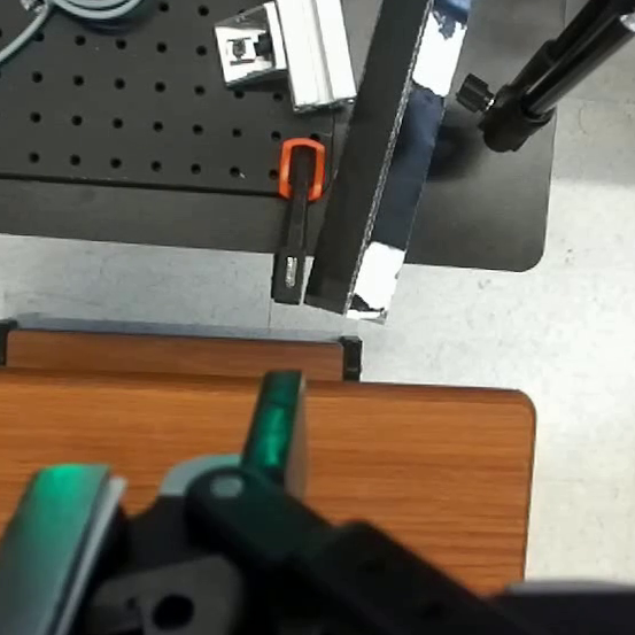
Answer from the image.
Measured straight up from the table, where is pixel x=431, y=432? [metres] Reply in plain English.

Pixel x=431, y=432 is 0.000 m above the table.

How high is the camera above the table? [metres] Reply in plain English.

The camera is 0.536 m above the table.

